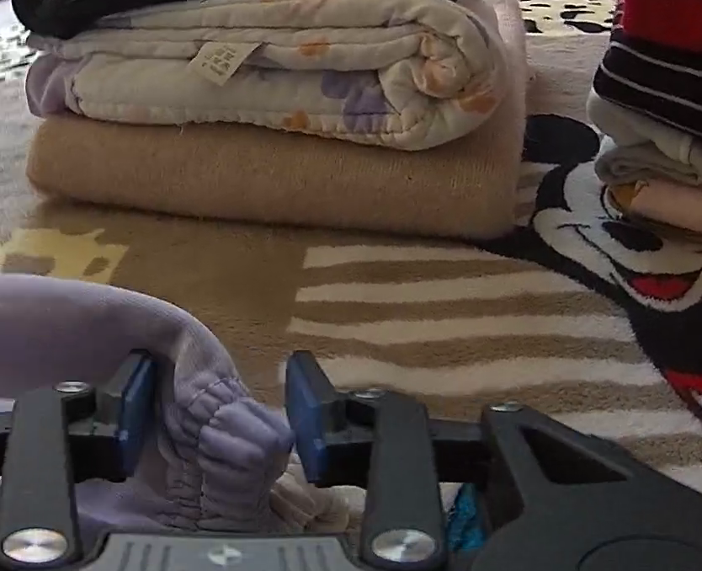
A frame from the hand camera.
Depth to point (517, 363), please.
About 201 millimetres.
Note to self: check how much farther point (424, 48) is from the camera than point (383, 441).
139 millimetres farther.
Please verify whether the lens is less than 300 millimetres from point (348, 368). True or false?
True.
Depth reading at point (272, 468)?
Close to 127 millimetres.
What's the z-distance of point (230, 187) from the camera?
269 millimetres.
Measure point (424, 48) to point (230, 187), straight line.
Roughly 104 millimetres in a straight line.
